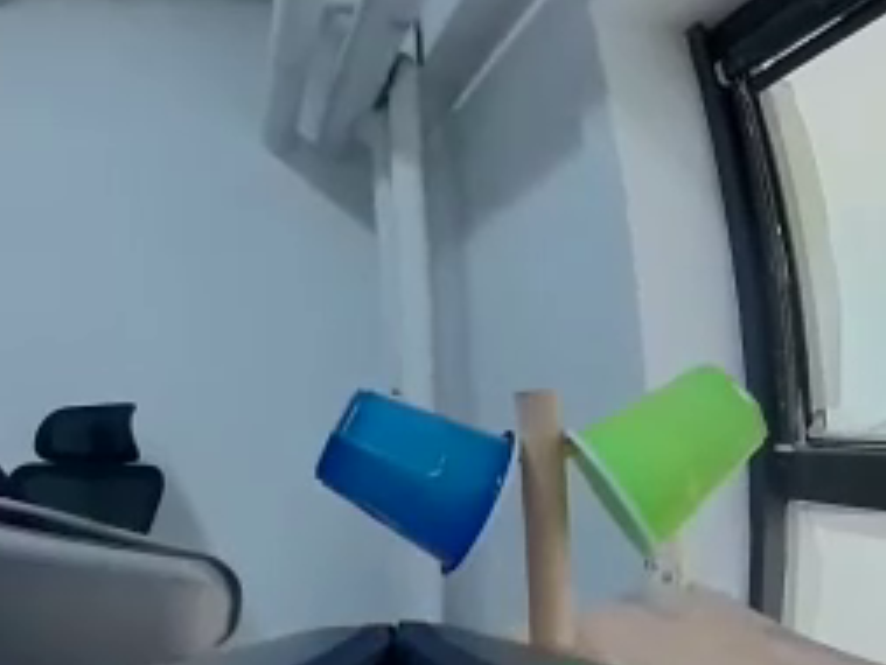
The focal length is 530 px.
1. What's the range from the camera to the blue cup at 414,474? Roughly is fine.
It's 22 cm away.
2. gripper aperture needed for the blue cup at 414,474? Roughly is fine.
Just about 8 cm.
